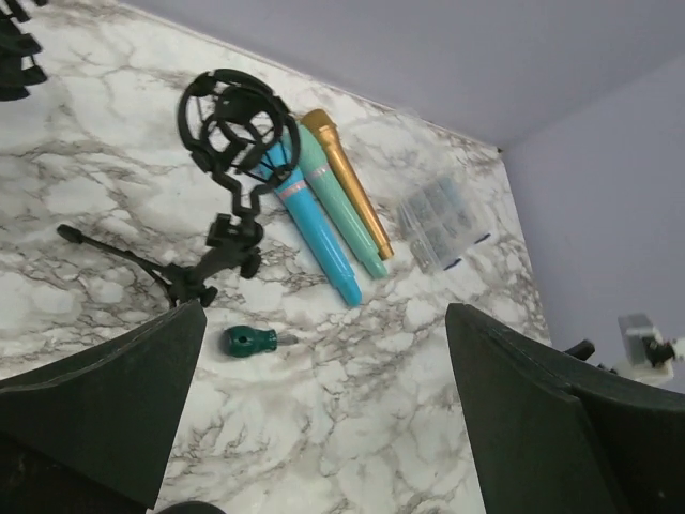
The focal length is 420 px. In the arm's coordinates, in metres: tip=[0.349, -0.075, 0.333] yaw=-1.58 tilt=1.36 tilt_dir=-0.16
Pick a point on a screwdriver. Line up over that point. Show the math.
Screwdriver: pixel (241, 342)
Where the gripper would land: (132, 400)
Error right in the image ≈ 0.084 m
Error up in the image ≈ 0.061 m
Image right, in the arm's axes = (cos(yaw), sin(yaw)) = (cos(-1.58), sin(-1.58)) = (-0.009, -1.000)
Image up, in the arm's axes = (-sin(yaw), cos(yaw)) = (1.000, -0.009)
Move = error right × image right + error up × image up = 0.084 × (-0.009, -1.000) + 0.061 × (1.000, -0.009) = (0.060, -0.085) m
New position = tip + move = (0.349, -0.075) + (0.060, -0.085) = (0.409, -0.160) m
Distance to move = √(0.060² + (-0.085)²) = 0.104 m
Lined up to begin with (within 0.02 m)? 0.104 ≥ 0.02, so no
